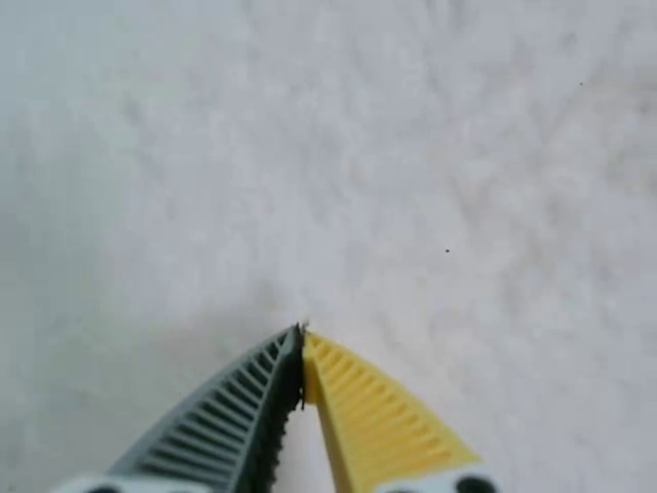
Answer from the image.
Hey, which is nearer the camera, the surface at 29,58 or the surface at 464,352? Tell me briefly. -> The surface at 464,352, it seems.
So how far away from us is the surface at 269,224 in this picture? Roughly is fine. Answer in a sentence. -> Its depth is about 15 cm.
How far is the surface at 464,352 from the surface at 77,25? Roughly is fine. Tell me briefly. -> About 17 cm apart.
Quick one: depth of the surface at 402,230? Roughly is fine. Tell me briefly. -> Maybe 14 cm.
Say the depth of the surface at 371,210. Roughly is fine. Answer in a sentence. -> Its depth is about 15 cm.
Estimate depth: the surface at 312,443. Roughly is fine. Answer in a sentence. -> The surface at 312,443 sits about 13 cm away.
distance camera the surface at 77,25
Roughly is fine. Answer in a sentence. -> I'd estimate 17 cm.
